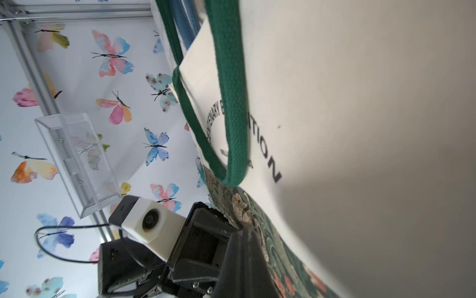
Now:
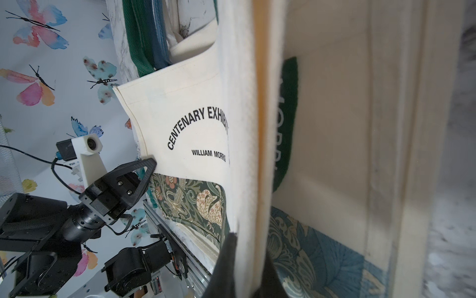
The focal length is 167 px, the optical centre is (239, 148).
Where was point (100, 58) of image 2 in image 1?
[157, 71]
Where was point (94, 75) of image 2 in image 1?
[155, 88]
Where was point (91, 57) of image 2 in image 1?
[151, 73]
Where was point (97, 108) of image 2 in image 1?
[161, 117]
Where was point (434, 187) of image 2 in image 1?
out of view
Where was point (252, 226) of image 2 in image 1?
moved
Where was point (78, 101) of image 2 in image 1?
[147, 114]
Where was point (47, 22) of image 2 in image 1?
[118, 52]
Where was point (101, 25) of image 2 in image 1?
[154, 41]
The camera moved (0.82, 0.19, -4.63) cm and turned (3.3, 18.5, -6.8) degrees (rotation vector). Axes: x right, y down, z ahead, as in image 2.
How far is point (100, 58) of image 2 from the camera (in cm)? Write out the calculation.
Same point in image 1: (157, 71)
Lens distortion: small, but non-square pixels can throw off triangulation
Depth ~ 60.0 cm
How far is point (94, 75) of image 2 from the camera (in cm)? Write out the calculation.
Same point in image 1: (155, 88)
Lens distortion: small, but non-square pixels can throw off triangulation
Depth ~ 59.4 cm
